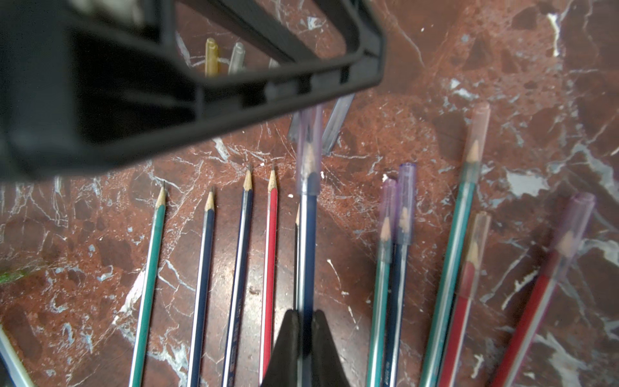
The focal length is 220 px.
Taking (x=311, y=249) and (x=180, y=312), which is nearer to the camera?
(x=311, y=249)

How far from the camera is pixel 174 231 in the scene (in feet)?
0.54

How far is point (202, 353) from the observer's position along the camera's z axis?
15.0cm

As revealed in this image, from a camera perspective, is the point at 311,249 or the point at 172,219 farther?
the point at 172,219

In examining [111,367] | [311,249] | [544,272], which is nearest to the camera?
[311,249]

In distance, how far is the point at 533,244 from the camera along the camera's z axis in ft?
0.41

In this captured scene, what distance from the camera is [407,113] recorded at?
145 mm

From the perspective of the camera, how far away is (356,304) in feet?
0.45

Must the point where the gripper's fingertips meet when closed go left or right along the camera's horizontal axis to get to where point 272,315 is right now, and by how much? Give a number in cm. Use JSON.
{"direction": "left", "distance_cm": 2.1}

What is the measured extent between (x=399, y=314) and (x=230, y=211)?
0.13 meters

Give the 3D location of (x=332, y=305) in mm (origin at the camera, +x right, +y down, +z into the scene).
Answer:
(19, 66, 139)

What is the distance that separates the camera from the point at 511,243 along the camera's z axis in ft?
0.41

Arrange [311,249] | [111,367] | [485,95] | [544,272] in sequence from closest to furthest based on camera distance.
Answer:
[311,249] < [544,272] < [485,95] < [111,367]

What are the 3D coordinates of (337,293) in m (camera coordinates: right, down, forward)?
(0.022, 0.059, 0.139)

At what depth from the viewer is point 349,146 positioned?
149mm

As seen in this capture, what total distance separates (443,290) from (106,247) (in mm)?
243

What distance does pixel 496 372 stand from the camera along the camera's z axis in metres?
0.12

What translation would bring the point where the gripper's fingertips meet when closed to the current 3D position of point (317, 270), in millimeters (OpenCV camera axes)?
(9, -4, 48)

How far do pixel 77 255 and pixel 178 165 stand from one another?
0.11 meters

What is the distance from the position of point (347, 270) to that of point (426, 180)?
0.07 m

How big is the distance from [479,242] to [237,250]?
14.8cm

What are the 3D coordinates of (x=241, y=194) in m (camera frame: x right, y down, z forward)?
(-0.044, 0.000, 0.158)

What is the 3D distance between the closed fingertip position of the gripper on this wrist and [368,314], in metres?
0.06

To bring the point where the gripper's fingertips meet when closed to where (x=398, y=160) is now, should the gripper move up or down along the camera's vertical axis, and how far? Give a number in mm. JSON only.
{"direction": "up", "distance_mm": 71}

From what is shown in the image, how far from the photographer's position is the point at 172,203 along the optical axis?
0.17 meters

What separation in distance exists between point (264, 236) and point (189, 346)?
0.293 feet
